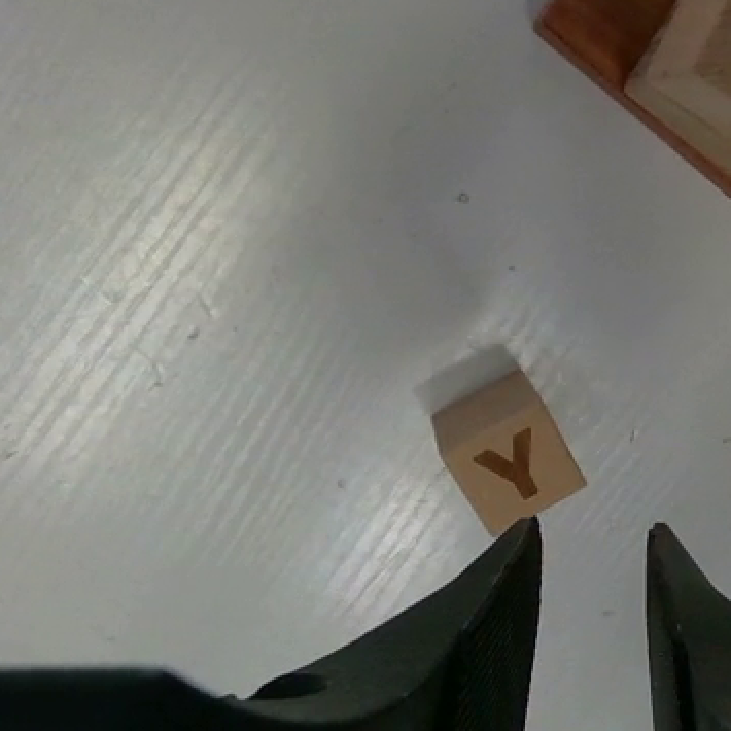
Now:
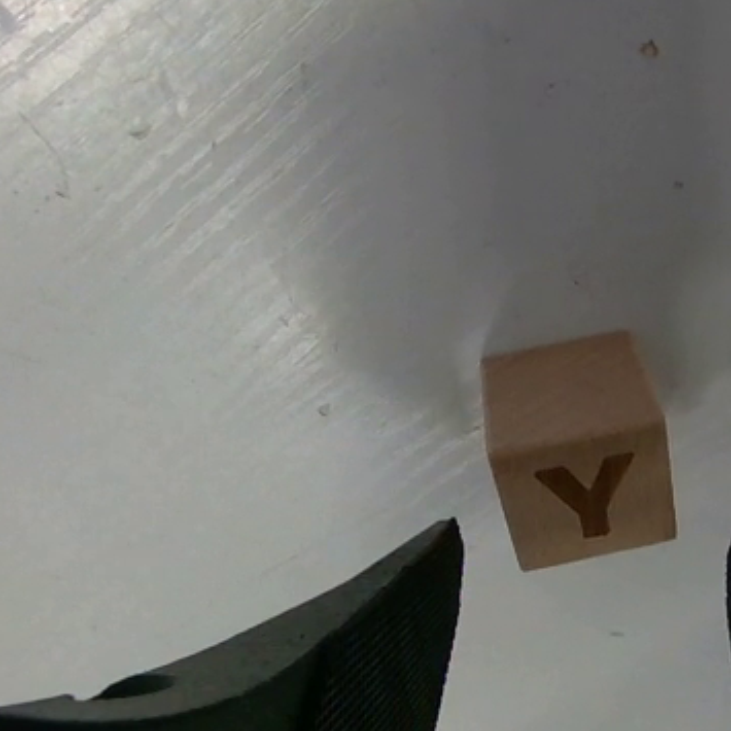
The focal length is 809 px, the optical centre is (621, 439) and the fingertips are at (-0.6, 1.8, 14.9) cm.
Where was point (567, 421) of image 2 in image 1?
[485, 423]
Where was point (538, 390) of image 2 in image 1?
[467, 417]
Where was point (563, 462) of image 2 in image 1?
[488, 446]
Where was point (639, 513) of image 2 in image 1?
[553, 470]
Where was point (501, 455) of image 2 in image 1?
[451, 459]
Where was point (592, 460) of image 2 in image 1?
[506, 440]
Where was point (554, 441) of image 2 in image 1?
[480, 436]
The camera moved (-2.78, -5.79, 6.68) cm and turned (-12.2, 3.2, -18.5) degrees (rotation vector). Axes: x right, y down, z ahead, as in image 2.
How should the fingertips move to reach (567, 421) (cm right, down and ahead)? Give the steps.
In image 1: (485, 423)
Lens distortion: small
Without the rotation = (485, 423) rotated by (12.2, -3.2, 18.5) degrees = (474, 197)
Parallax in y = 197 − 421 = -224 px
Pixels from centre = 197 − 439 = -242 px
Depth = (focal length × move down − pixels from centre × move ahead) ÷ parallax = (809 × (-5.79) − (-242) × 6.68) ÷ (-224) = (-4684.11 − (-1616.56)) ÷ (-224) = -3067.55 ÷ (-224) = 13.7 cm
Right of the camera = (x − centre x) × depth ÷ focal length = (567 − 621) × 13.7 ÷ 809 = -0.9 cm
Down from the camera = (y − centre y) × depth ÷ focal length = (421 − 439) × 13.7 ÷ 809 = -0.3 cm
From the fingertips = (right, down, depth) − fingertips = (-0.9, -0.3, 13.7) − (-0.6, 1.8, 14.9) = (-0.3, -2.1, -1.2) cm
Between the fingers? no
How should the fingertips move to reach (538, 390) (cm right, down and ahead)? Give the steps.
In image 1: (467, 417)
Lens distortion: small
Without the rotation = (467, 417) rotated by (12.2, -3.2, 18.5) degrees = (458, 184)
Parallax in y = 184 − 390 = -206 px
Pixels from centre = 184 − 439 = -255 px
Depth = (focal length × move down − pixels from centre × move ahead) ÷ parallax = (809 × (-5.79) − (-255) × 6.68) ÷ (-206) = (-4684.11 − (-1703.4)) ÷ (-206) = -2980.71 ÷ (-206) = 14.5 cm
Right of the camera = (x − centre x) × depth ÷ focal length = (538 − 621) × 14.5 ÷ 809 = -1.5 cm
Down from the camera = (y − centre y) × depth ÷ focal length = (390 − 439) × 14.5 ÷ 809 = -0.9 cm
From the fingertips = (right, down, depth) − fingertips = (-1.5, -0.9, 14.5) − (-0.6, 1.8, 14.9) = (-0.9, -2.7, -0.4) cm
Between the fingers? no
